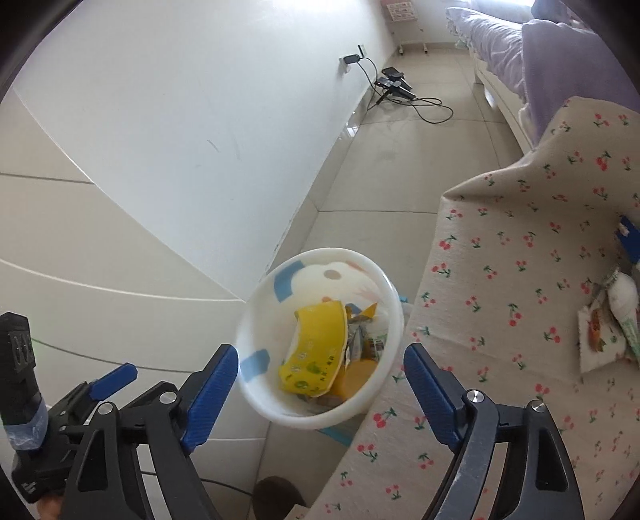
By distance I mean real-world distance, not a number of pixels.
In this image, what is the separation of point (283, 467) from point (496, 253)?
56.5cm

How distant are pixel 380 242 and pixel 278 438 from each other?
54.7 centimetres

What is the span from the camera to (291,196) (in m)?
0.667

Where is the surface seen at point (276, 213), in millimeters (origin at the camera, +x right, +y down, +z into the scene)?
(-120, -180, 628)

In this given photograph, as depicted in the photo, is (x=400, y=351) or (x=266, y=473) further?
(x=266, y=473)

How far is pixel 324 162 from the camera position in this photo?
777 millimetres

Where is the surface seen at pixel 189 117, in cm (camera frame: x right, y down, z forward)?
(-26.3, -32.5, 35.4)

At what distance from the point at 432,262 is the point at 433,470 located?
170 millimetres

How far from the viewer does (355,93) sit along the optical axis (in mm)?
922

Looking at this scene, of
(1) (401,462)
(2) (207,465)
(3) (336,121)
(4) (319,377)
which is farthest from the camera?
(3) (336,121)

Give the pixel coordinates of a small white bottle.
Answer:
[624,304]

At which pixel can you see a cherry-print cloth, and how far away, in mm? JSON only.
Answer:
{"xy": [500, 280], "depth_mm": 165}

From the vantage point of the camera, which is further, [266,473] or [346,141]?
[346,141]

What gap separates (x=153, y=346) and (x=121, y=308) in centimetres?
7.1

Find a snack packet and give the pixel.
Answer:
[598,340]

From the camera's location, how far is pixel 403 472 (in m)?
0.130

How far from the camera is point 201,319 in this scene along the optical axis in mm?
349

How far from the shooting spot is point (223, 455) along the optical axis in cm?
36.5

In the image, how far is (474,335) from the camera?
157 mm

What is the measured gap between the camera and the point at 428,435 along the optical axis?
138 mm
